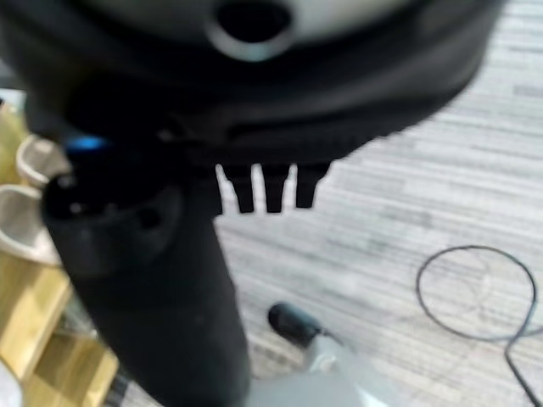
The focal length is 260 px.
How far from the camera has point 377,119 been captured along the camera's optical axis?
5.7 cm

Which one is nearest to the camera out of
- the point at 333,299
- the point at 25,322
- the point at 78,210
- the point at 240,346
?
the point at 78,210

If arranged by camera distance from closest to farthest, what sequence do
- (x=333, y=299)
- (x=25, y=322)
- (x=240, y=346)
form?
(x=240, y=346) → (x=25, y=322) → (x=333, y=299)

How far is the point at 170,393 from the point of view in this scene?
0.097 meters

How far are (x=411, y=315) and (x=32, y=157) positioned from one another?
28.28 inches

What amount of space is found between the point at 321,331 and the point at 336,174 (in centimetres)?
36.4

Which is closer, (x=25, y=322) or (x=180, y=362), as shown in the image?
(x=180, y=362)

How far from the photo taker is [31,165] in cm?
39.3

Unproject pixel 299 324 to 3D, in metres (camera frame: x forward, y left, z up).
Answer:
(0.511, -0.055, -0.225)

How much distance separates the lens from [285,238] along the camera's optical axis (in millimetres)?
613

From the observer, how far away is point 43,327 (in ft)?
1.137

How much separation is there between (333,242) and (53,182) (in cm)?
55.6

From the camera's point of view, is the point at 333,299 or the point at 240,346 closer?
the point at 240,346

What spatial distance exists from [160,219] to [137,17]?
45mm

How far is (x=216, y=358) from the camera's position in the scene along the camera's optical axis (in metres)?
0.097

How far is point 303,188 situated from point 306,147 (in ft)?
0.201

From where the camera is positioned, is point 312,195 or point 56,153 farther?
point 56,153

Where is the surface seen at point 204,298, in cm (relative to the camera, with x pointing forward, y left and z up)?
(8.5, 2.3, -2.9)

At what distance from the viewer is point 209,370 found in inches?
3.85

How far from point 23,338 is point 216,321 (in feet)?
1.414

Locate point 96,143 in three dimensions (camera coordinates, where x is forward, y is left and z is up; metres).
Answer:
(0.066, 0.046, 0.018)

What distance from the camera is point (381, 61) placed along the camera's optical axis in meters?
0.046

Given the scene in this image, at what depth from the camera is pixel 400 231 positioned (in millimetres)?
567
